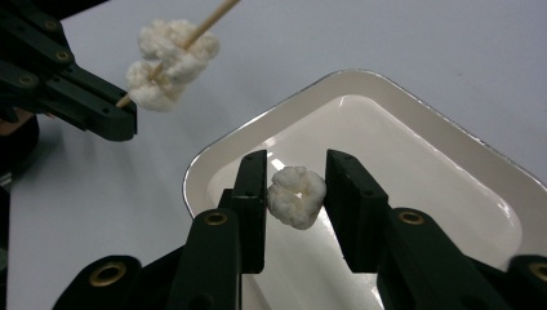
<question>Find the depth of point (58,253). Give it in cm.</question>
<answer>17.7</answer>
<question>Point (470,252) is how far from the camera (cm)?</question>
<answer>13.4</answer>
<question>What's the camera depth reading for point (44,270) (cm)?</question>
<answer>17.2</answer>
